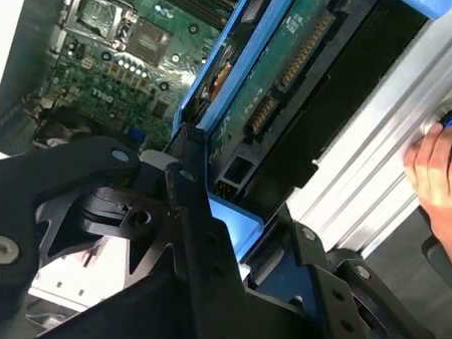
To grasp the processor chip near (149, 40), what opening width is needed?
[A] 6 centimetres
[B] 4 centimetres
B
What's the camera depth reading for the processor chip near (149, 40)?
[A] 27 centimetres
[B] 45 centimetres
B
